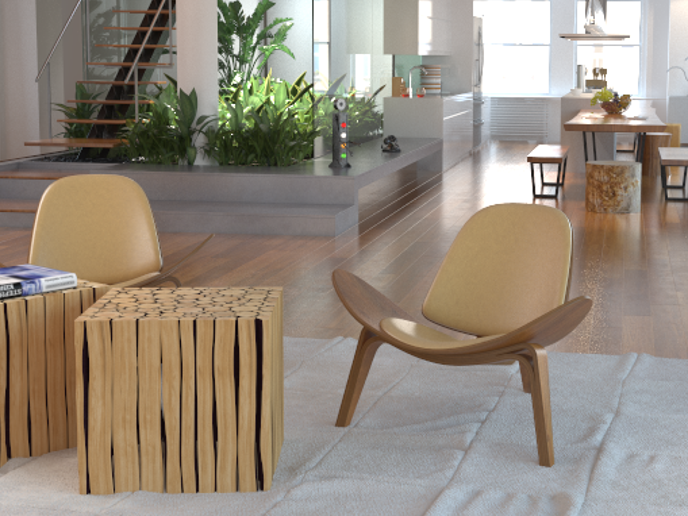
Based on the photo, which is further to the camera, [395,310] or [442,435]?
[395,310]

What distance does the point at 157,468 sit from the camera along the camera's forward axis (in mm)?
3597

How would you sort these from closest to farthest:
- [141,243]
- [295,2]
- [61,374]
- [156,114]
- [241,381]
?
[241,381], [61,374], [141,243], [156,114], [295,2]

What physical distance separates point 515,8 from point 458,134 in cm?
432

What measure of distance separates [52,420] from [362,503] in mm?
1098

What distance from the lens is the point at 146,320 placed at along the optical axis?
3.52 metres

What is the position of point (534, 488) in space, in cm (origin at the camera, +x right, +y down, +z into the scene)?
(56, 68, 354)

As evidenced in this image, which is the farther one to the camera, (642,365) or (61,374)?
(642,365)

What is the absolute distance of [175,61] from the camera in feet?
45.5

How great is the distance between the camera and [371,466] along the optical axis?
3.78 metres

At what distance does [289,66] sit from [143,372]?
10.9m

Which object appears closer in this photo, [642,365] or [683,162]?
[642,365]

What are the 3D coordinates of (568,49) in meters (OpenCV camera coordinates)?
(3.36, -3.13, 17.65)

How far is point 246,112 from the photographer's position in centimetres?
1014

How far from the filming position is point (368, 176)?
9492 mm

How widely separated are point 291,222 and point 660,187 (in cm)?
465

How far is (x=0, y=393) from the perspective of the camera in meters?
3.82

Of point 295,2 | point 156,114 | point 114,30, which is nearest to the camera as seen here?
point 156,114

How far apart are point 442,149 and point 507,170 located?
78 cm

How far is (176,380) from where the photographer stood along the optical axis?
355 cm

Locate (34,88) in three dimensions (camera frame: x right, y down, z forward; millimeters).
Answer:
(-3418, -1896, 13687)

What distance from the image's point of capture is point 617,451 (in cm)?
381

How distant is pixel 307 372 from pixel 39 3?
986cm
